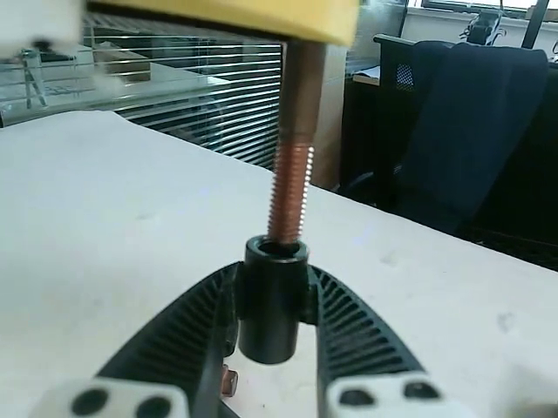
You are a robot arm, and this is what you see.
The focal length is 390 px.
1. Compute the depth of the black sleeve at (273, 313) in camera coordinates. (Unit: meters) No need to be exact.
~0.12m.
2. Depth to the spot at (255, 200), please. (Unit: meters) No need to be exact.
~0.48m.
3. Report the depth value at the spot at (391, 97). (Unit: meters) No need to be exact.
~0.62m.
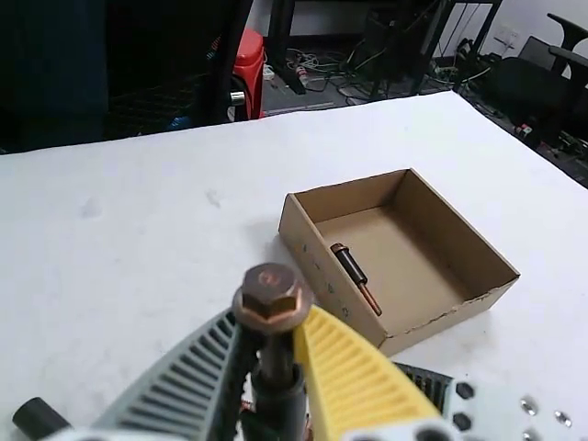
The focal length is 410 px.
4. Compute the depth of the spot at (567, 375) in camera coordinates. (Unit: meters) No need to be exact.
~0.34m.
5. Depth to the copper hex-head bolt at (272, 298), please. (Unit: meters) No need to be exact.
~0.11m.
6. Report the depth value at the spot at (491, 64). (Unit: meters) No need to be exact.
~2.30m.
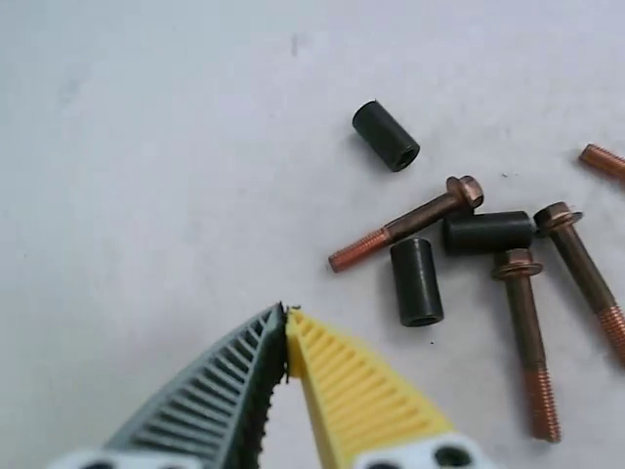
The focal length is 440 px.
7. Compute the depth of the spot at (46, 399) in camera coordinates. (Unit: meters) No need to be exact.
~0.20m.
8. Depth to the bolt at (406, 226), please. (Unit: meters) No need to be exact.
~0.20m.
9. Report the depth value at the sleeve at (417, 281). (Unit: meters) No need to be exact.
~0.18m.
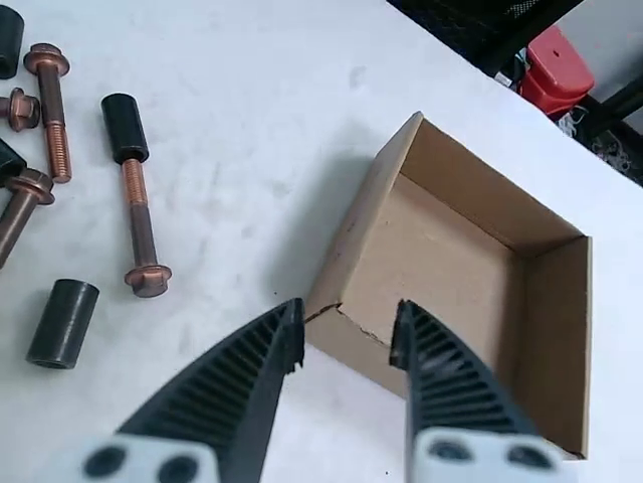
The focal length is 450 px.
10. Compute the depth of the spot at (337, 78) in camera coordinates. (Unit: meters) No need to be exact.
~0.35m.
11. Depth to the sleeve at (124, 127), please. (Unit: meters) No need to be exact.
~0.23m.
12. Report the depth value at the spot at (267, 250). (Unit: meters) No need to be exact.
~0.26m.
